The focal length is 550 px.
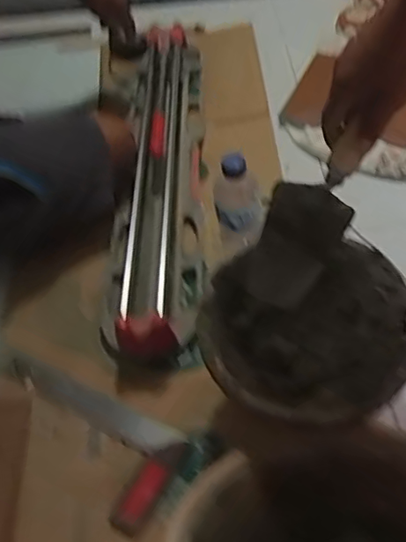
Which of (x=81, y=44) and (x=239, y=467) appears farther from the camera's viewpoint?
(x=81, y=44)

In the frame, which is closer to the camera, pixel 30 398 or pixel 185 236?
pixel 30 398

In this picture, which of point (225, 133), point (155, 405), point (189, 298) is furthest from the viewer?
point (225, 133)

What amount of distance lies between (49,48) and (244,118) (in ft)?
1.509

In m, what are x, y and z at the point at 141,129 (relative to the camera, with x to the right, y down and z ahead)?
(-0.107, -0.254, 0.983)

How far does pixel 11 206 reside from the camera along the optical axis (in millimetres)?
795

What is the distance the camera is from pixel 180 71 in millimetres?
1108

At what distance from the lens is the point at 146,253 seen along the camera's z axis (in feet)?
2.847

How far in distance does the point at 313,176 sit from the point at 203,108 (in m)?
0.263

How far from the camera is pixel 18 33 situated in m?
1.214

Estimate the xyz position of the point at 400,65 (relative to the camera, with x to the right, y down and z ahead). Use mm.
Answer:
(166, -173, 437)

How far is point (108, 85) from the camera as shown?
1168 mm

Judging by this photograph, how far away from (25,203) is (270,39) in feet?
2.524

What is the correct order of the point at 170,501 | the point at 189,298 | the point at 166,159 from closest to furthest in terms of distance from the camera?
the point at 170,501, the point at 189,298, the point at 166,159

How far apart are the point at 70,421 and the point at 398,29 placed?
23.77 inches

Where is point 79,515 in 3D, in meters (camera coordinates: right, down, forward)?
(-0.145, 0.293, 0.699)

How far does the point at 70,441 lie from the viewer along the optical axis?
0.741 m

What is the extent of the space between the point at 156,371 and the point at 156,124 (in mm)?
440

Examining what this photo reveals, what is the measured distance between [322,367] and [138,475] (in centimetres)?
26.5

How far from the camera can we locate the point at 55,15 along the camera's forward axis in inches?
52.07

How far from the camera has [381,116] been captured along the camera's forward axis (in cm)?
46.4

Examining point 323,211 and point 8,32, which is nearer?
point 323,211

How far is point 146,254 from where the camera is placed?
0.866 m
